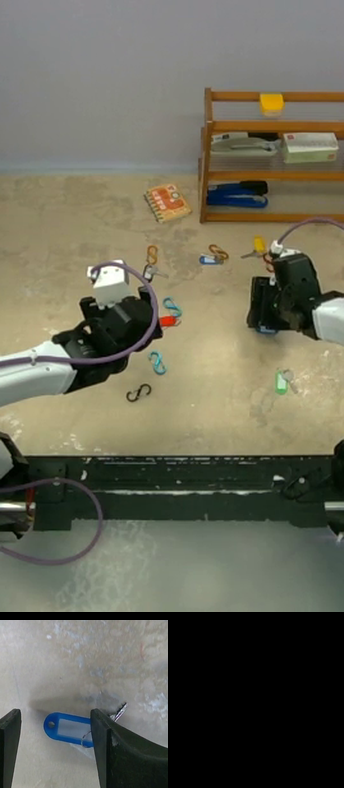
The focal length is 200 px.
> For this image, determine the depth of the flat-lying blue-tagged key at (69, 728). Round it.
Its depth is about 0.16 m.
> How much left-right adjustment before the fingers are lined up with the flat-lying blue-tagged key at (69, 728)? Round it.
0.01 m right or so.
